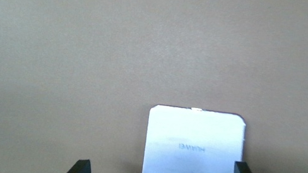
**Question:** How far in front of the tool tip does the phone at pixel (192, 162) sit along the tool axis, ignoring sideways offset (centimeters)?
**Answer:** That'd be 2.7 cm.

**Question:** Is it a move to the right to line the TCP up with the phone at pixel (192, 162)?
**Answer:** Yep

